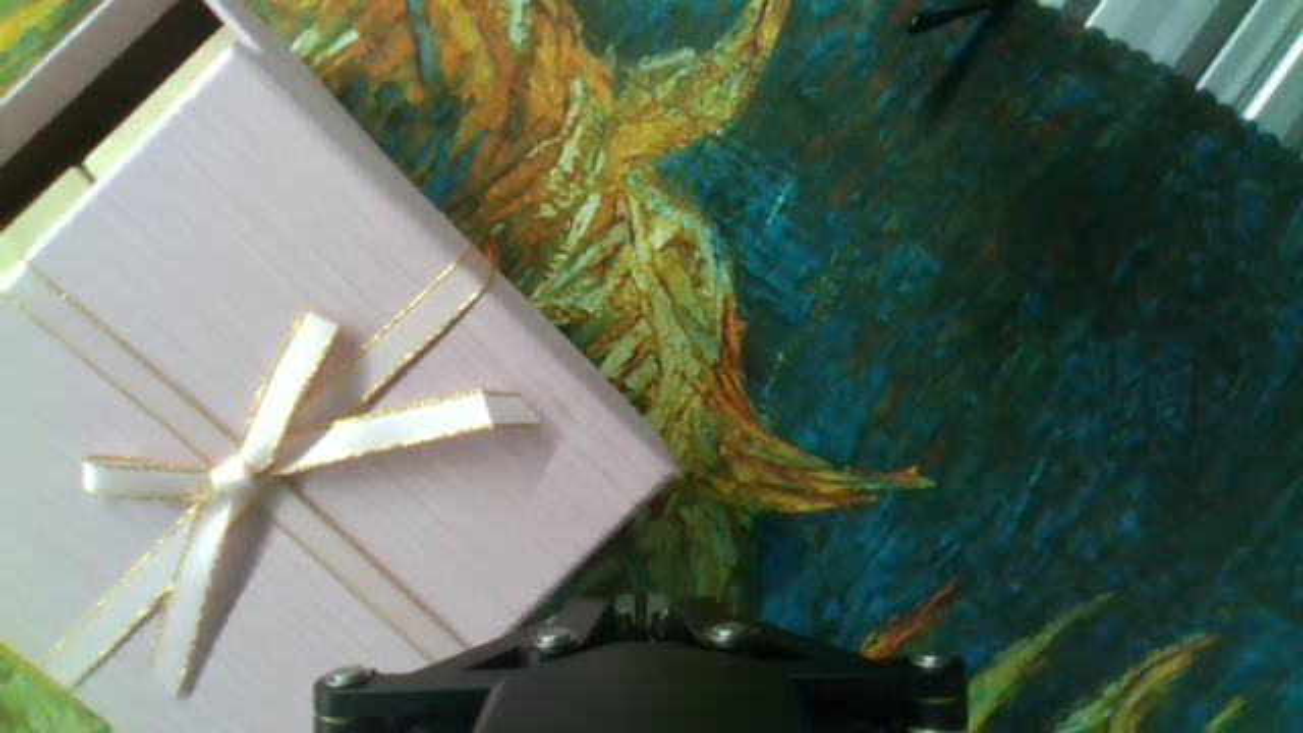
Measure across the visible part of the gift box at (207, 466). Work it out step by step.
Physical size ≈ 15.3 cm
Edge pixels: (16, 651), (454, 228)
Size in the image = sqrt((454 - 16)^2 + (651 - 228)^2) = 609 px
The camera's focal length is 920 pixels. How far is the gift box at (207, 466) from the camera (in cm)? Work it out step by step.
Distance = focal length * physical size / size in the image = 920 * 15.3 / 609 = 23.1 cm
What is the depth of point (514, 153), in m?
0.316
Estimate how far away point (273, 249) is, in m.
0.223
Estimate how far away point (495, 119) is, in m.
0.317
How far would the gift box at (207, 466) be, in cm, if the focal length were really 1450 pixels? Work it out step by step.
Distance = focal length * physical size / size in the image = 1450 * 15.3 / 609 = 36.4 cm
